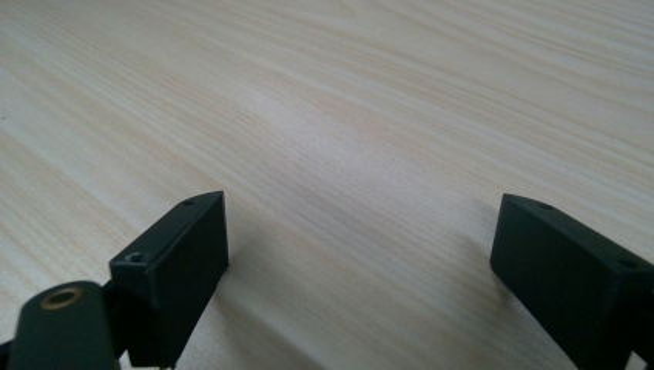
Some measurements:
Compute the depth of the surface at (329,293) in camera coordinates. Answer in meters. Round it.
The camera is 0.10 m from the surface at (329,293).
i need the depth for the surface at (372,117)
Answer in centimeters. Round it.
About 13 cm from the camera.
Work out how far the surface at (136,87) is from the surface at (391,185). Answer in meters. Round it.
~0.11 m
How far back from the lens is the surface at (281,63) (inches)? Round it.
Roughly 6 in.
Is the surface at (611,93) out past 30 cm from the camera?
no
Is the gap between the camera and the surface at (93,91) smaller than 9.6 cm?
no
